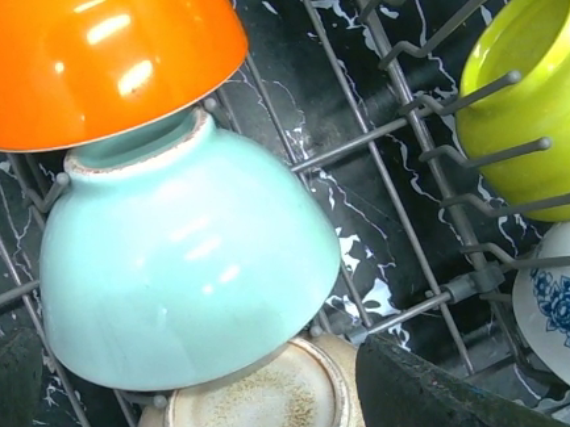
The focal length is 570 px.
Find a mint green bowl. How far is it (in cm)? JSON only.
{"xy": [190, 247], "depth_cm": 18.0}
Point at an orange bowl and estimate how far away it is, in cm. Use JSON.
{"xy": [102, 40], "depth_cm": 17.9}
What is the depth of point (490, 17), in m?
0.33
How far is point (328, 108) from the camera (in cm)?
31.7
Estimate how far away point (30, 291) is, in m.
0.30
